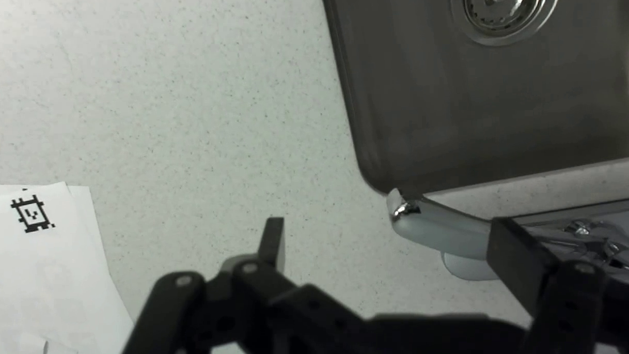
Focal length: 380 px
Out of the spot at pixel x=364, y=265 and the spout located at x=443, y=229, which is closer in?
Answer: the spout located at x=443, y=229
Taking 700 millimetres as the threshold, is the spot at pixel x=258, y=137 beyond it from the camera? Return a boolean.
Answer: false
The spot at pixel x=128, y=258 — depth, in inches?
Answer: about 16.2 inches
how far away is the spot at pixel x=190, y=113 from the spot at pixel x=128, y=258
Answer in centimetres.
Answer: about 18.2 centimetres
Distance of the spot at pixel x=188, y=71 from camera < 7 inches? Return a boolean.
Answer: false
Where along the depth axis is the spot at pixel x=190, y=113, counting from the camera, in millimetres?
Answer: about 353 millimetres
